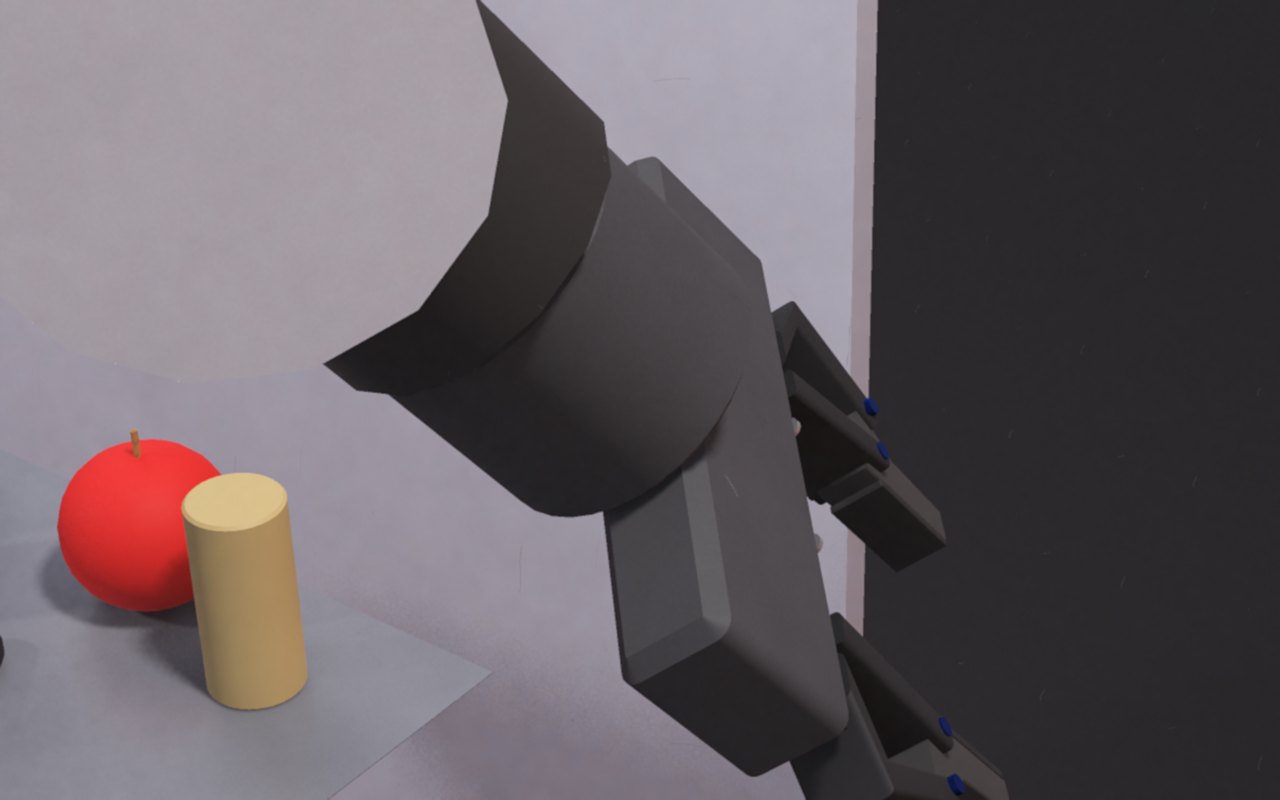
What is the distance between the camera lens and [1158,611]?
2.319m

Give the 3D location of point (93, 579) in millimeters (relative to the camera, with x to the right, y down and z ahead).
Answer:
(-185, 61, 854)

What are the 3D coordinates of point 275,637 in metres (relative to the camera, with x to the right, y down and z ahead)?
(-0.118, 0.077, 0.817)

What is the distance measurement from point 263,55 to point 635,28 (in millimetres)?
750

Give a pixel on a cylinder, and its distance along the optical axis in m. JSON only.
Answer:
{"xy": [245, 590], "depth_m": 0.803}

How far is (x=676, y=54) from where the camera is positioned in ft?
3.693

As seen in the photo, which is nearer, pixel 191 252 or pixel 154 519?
pixel 191 252

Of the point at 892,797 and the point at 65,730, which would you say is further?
the point at 65,730

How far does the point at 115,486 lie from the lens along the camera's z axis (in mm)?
849

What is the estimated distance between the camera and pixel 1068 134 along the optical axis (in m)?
3.209

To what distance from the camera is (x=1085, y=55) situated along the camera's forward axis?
3424mm

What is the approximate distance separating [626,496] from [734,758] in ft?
0.181

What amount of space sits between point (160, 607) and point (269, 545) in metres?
0.084

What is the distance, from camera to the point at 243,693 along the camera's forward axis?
82.4 centimetres

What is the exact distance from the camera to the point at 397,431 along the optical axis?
1330 millimetres

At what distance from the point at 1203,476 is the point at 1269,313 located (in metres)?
0.357

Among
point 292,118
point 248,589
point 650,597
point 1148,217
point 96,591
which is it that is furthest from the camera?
point 1148,217

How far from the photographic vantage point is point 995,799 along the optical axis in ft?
1.809
